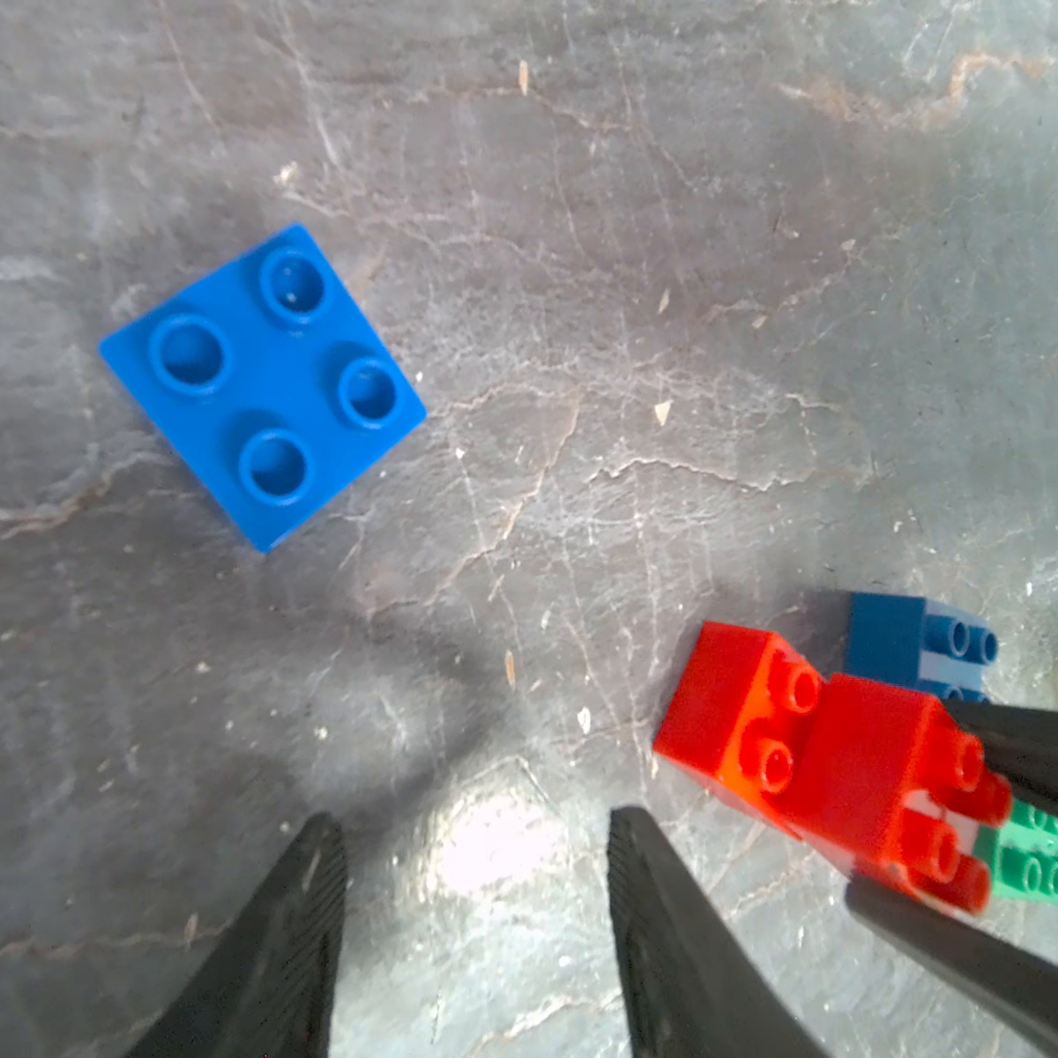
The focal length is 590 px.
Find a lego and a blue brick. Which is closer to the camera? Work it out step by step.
Lego: at (257, 365), depth ~ 7.9 cm
Blue brick: at (920, 644), depth ~ 15.3 cm
Comparison: 7.9 < 15.3
Closer: lego
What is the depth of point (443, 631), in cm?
11.2
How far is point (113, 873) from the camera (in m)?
0.087
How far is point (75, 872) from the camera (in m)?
0.085
